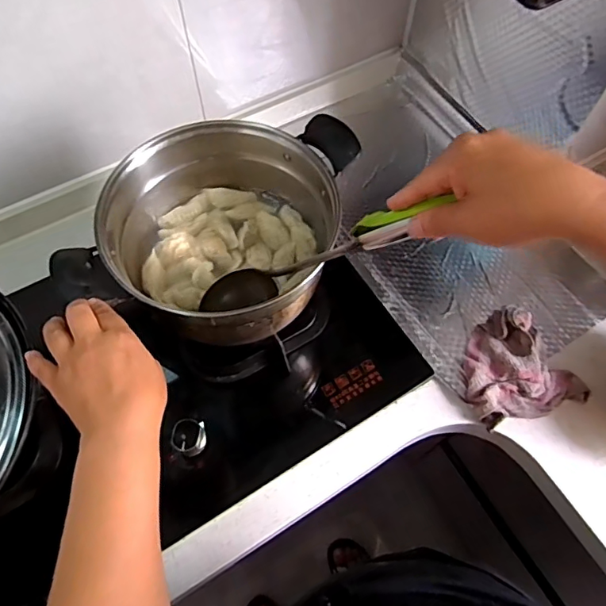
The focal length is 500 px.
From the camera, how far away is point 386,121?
1.005m

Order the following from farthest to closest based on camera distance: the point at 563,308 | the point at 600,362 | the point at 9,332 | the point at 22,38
the point at 563,308, the point at 600,362, the point at 22,38, the point at 9,332

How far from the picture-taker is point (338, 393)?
70.6 cm

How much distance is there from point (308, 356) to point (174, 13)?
59.4cm

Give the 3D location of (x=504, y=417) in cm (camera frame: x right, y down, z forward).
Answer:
(28.4, 16.1, 69.4)

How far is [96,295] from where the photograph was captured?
488mm

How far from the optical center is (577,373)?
0.745 metres

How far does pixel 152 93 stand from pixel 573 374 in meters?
0.783

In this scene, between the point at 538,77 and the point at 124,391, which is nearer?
the point at 124,391

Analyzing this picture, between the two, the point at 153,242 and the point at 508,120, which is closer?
the point at 153,242

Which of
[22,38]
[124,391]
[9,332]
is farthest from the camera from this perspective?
[22,38]

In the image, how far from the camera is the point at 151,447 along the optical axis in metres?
0.388

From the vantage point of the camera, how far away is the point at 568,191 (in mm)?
282

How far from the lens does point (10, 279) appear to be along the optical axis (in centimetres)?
63.2

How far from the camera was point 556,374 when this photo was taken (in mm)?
728

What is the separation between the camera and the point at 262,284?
1.871ft

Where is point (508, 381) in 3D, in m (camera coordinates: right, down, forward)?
(0.300, 0.113, 0.718)

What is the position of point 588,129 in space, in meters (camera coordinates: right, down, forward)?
(0.559, -0.340, 0.956)

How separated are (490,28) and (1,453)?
92.2 centimetres

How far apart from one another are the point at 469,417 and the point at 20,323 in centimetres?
58.8

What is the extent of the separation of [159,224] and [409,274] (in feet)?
1.343

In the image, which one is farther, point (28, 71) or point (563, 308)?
point (563, 308)

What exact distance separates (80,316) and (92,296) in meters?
0.062
